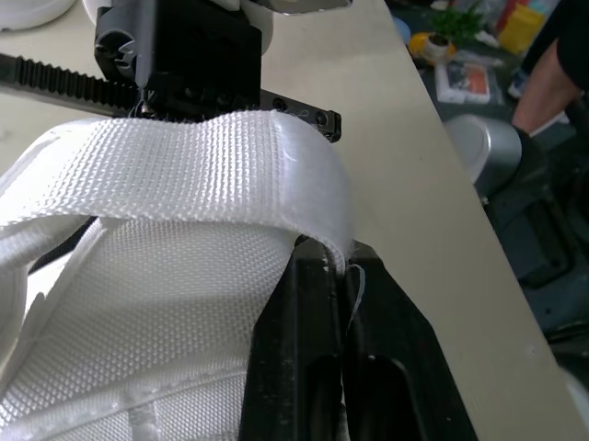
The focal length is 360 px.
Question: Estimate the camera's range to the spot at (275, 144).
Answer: The camera is 74 millimetres from the spot at (275, 144).

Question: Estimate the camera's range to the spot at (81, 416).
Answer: The camera is 78 millimetres from the spot at (81, 416).

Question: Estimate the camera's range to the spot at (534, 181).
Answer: The camera is 304 millimetres from the spot at (534, 181).

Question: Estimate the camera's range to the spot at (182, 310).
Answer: The camera is 91 millimetres from the spot at (182, 310).

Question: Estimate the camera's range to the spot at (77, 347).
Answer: The camera is 83 millimetres from the spot at (77, 347).

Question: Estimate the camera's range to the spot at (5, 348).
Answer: The camera is 80 millimetres from the spot at (5, 348).

